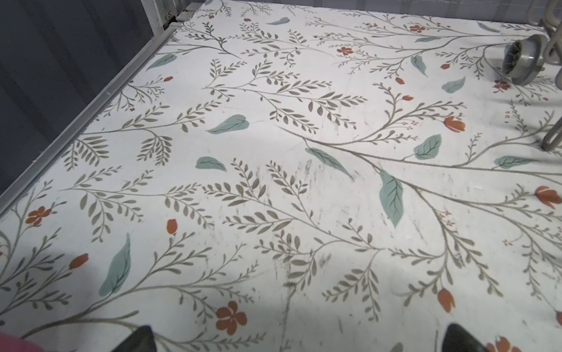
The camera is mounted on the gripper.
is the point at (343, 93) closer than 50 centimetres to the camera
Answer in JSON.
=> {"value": true}
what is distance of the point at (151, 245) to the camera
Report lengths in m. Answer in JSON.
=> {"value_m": 0.171}
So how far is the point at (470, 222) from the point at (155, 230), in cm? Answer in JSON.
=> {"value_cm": 18.7}
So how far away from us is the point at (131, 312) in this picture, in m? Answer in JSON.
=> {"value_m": 0.148}
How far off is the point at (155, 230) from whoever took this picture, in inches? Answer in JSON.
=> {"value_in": 6.9}
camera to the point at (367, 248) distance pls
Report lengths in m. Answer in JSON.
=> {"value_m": 0.160}
